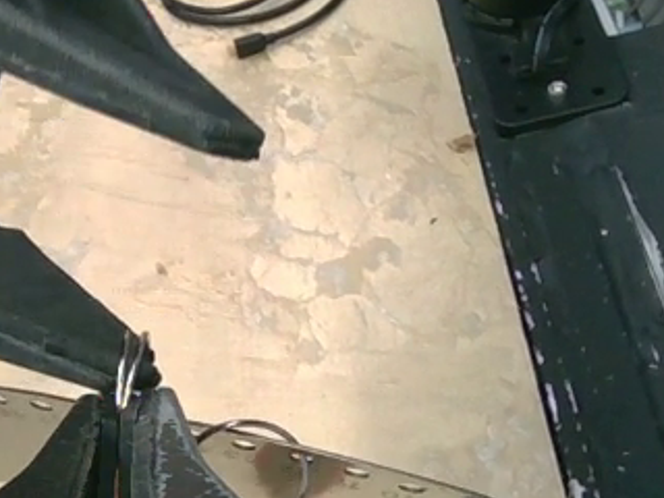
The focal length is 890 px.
From the lens, the point at (658, 1) is about 0.541 m away.
Between the point at (532, 63) and the point at (108, 486), the one closer to the camera is the point at (108, 486).
As far as I can tell, the point at (391, 102) is 0.553 m from the camera.
In this image, the depth of the point at (389, 156) is roughly 0.530 m.
The point at (262, 50) has a depth from the camera of 0.605 m.
The estimated depth of the point at (534, 459) from the camera is 0.415 m.
